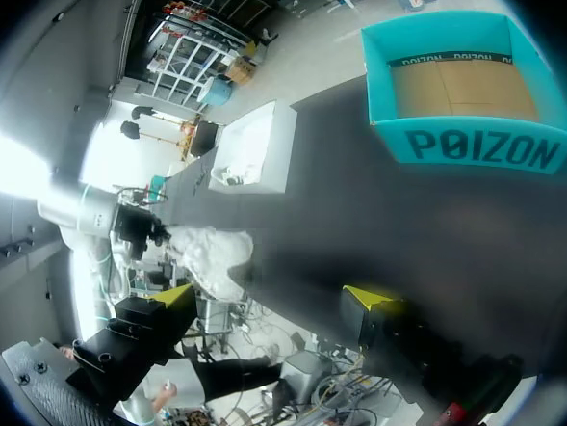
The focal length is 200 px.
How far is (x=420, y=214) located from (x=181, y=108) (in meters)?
5.29

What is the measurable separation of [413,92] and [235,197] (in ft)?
2.46

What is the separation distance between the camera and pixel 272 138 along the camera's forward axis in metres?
0.56

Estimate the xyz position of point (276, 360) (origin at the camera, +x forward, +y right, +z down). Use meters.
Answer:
(1.446, -0.038, 1.298)

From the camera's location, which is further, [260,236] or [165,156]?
[165,156]

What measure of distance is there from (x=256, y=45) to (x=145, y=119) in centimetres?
301.2

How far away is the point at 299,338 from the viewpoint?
1.35m

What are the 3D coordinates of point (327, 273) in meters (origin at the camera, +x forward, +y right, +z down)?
(0.464, 0.107, 0.143)

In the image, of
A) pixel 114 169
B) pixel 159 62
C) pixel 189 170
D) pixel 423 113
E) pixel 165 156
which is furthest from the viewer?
pixel 165 156

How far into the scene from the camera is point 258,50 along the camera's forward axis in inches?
100.84

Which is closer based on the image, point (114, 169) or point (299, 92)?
point (299, 92)

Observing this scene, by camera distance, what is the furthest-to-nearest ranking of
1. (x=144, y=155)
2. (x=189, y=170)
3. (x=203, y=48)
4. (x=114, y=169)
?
1. (x=144, y=155)
2. (x=114, y=169)
3. (x=203, y=48)
4. (x=189, y=170)

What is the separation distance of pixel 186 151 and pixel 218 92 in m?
1.76

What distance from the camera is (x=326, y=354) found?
1.00 m

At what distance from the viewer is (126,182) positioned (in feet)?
11.12

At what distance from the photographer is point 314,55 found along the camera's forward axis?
1.78 meters

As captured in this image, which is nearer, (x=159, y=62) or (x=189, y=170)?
(x=189, y=170)

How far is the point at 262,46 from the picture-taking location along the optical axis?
2.60 metres

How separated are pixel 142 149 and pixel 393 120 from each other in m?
4.88

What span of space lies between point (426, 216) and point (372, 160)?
0.18 m

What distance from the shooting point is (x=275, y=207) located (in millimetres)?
642

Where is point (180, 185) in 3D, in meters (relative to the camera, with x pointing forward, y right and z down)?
(1.650, -0.921, -0.249)

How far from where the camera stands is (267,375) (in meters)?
1.14
